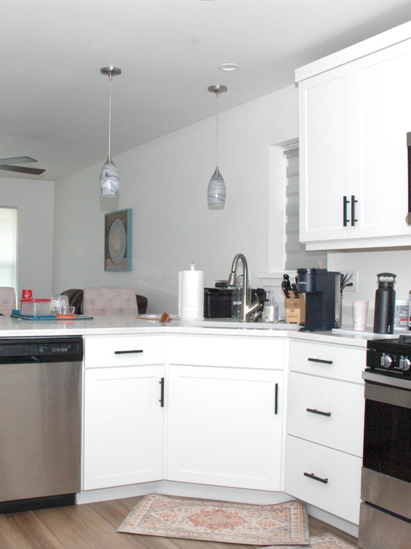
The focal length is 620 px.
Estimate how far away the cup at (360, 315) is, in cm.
309.0
